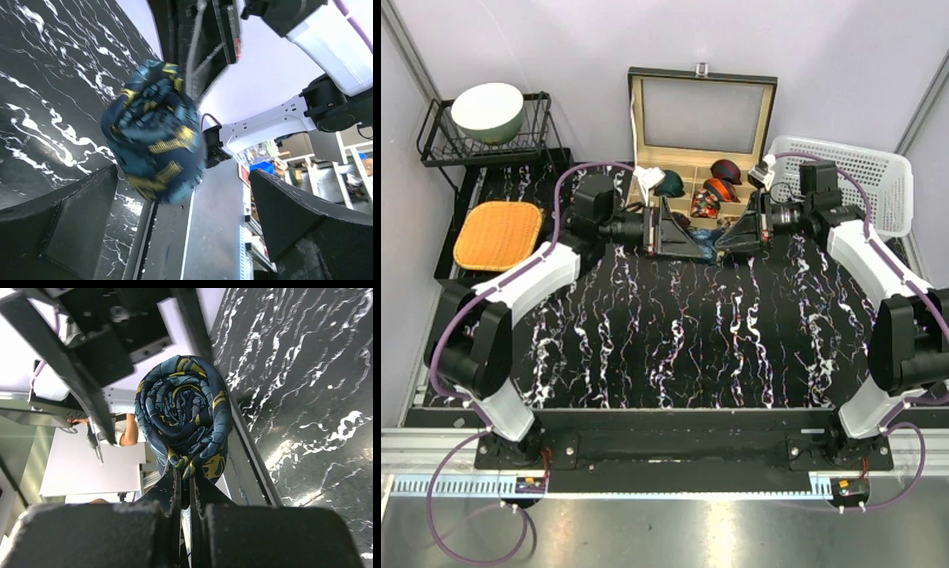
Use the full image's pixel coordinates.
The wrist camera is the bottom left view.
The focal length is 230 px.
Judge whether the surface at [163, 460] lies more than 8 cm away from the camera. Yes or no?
Yes.

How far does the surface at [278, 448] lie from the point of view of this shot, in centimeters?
42.7 cm from the camera.

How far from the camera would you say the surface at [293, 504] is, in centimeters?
The surface at [293, 504] sits about 3.4 cm away.

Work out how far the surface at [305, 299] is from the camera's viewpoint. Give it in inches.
14.7 in from the camera.

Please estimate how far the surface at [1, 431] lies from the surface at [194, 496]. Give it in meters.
That's roughly 3.568 m.

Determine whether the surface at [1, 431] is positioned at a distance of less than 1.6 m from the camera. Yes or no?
No.

